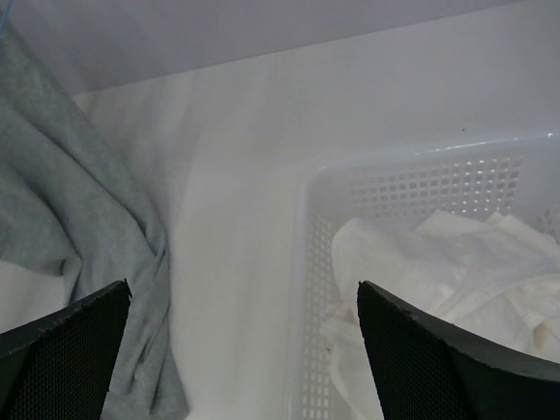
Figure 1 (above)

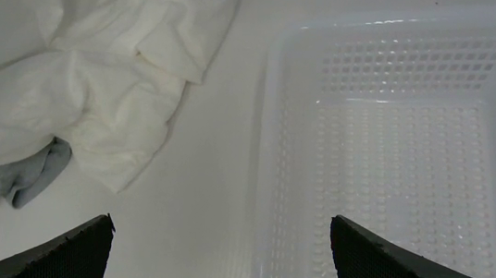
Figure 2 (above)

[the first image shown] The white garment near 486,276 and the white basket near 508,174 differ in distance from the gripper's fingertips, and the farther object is the white basket.
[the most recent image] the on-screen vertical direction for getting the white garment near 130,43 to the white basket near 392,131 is down
